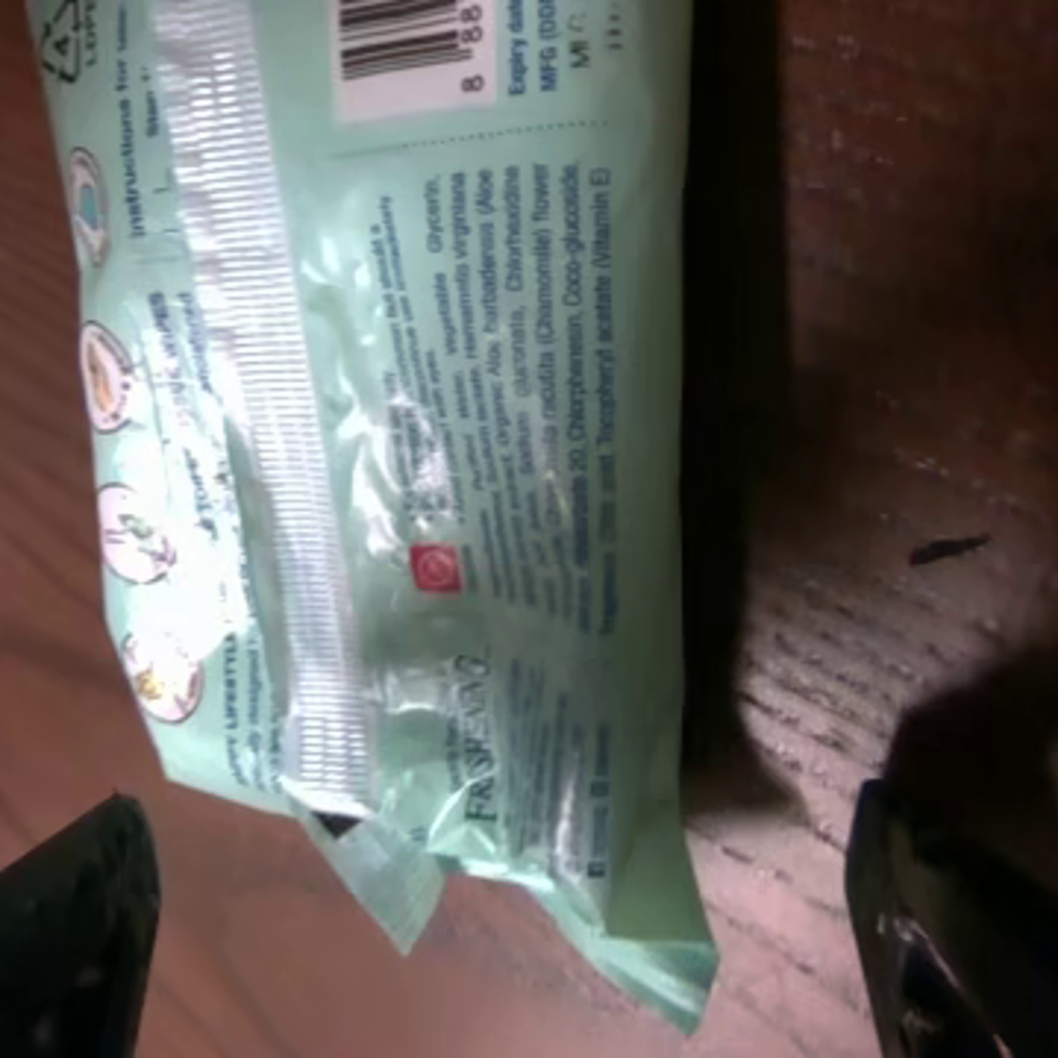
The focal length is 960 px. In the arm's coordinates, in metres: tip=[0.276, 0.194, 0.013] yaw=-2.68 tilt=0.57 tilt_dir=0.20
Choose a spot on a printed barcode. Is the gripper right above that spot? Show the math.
Printed barcode: at (412, 63)
Going straight down, the gripper lands at: (502, 855)
Error right in the image ≈ -0.009 m
Error up in the image ≈ 0.075 m
Image right, in the arm's axes = (cos(yaw), sin(yaw)) = (cos(-2.68), sin(-2.68)) = (-0.895, -0.445)
Image up, in the arm's axes = (-sin(yaw), cos(yaw)) = (0.445, -0.895)
Move = error right · image right + error up · image up = -0.009 · (-0.895, -0.445) + 0.075 · (0.445, -0.895) = (0.041, -0.063) m
Goal = tip + move = (0.276, 0.194) + (0.041, -0.063) = (0.317, 0.131) m
Distance to move = √(0.041² + (-0.063)²) = 0.075 m
Lined up (within 0.02 m)? 0.075 ≥ 0.02, so no
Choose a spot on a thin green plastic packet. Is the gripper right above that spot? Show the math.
Thin green plastic packet: at (371, 174)
Going straight down, the gripper lands at: (502, 855)
Error right in the image ≈ -0.013 m
Error up in the image ≈ 0.067 m
Image right, in the arm's axes = (cos(yaw), sin(yaw)) = (cos(-2.68), sin(-2.68)) = (-0.895, -0.445)
Image up, in the arm's axes = (-sin(yaw), cos(yaw)) = (0.445, -0.895)
Move = error right · image right + error up · image up = -0.013 · (-0.895, -0.445) + 0.067 · (0.445, -0.895) = (0.041, -0.054) m
Goal = tip + move = (0.276, 0.194) + (0.041, -0.054) = (0.317, 0.140) m
Distance to move = √(0.041² + (-0.054)²) = 0.068 m
Lined up (within 0.02 m)? 0.068 ≥ 0.02, so no
